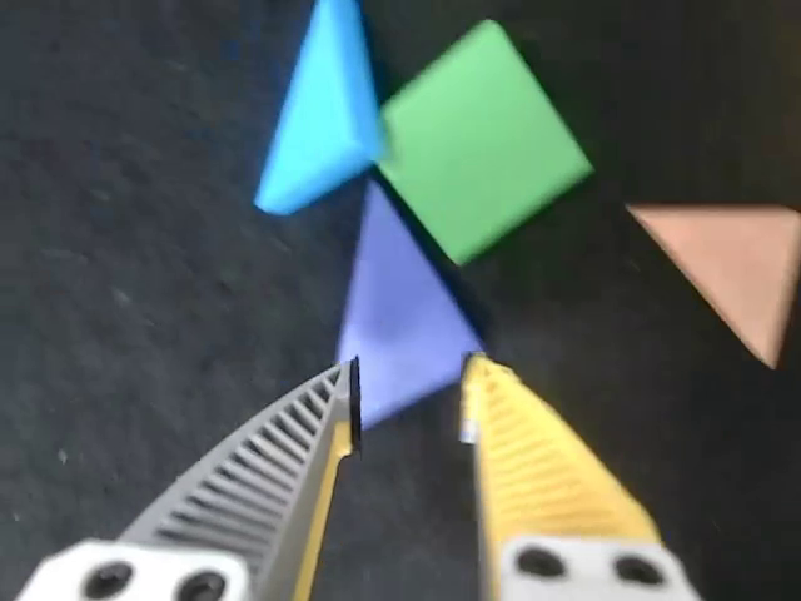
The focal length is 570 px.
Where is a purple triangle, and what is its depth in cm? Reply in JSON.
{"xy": [401, 313], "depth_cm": 13.3}
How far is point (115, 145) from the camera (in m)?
0.133
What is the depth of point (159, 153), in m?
0.133
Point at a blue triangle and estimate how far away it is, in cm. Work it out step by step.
Position in the image: (319, 114)
Edge pixels: (309, 203), (363, 28)
Span in pixels = √((363 − 309)² + (203 − 28)²) = 183 px
Real span ≈ 3.8 cm
Depth = focal length × real span ÷ span in pixels = 570 × 3.8 ÷ 183 = 11.8 cm
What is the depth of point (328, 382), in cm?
11.6
